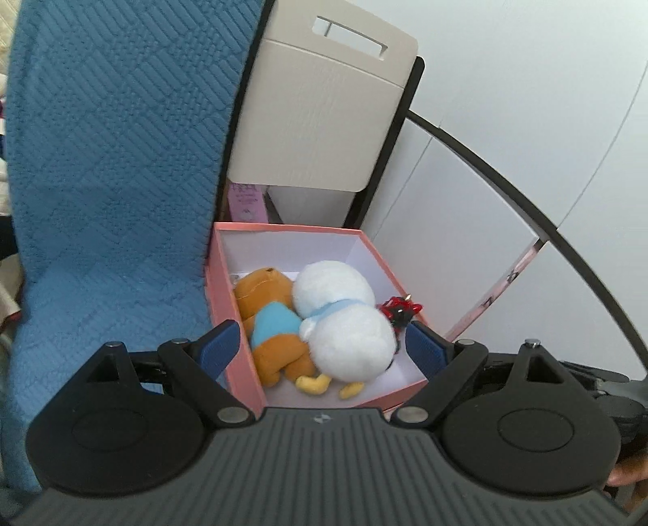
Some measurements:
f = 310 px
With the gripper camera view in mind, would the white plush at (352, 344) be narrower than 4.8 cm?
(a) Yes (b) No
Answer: (b) No
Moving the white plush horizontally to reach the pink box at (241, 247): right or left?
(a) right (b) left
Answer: (b) left
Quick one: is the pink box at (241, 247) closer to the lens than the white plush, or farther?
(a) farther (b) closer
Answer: (a) farther
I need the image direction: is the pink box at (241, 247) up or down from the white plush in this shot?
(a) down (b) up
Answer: (b) up
